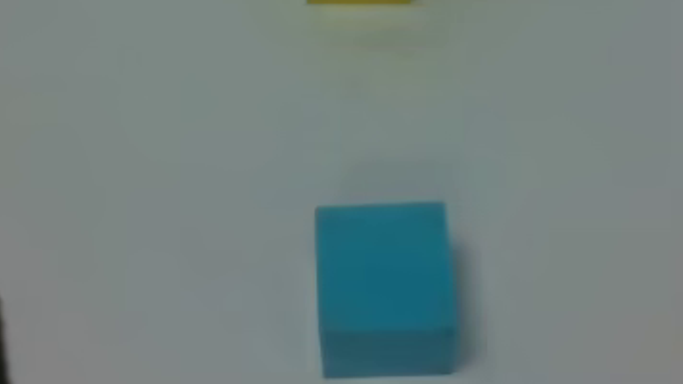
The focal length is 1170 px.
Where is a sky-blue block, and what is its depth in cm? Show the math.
Position in the image: (386, 283)
Edges: (383, 206), (390, 375)
Size in pixels = sqrt((390 - 383)^2 + (375 - 206)^2) = 169 px
Physical size: about 5.1 cm
Depth = focal length * physical size / size in pixels = 1170 * 5.1 / 169 = 35.3 cm
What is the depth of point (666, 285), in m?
0.378
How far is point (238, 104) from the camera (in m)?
0.428
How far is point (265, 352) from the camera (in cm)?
36.9
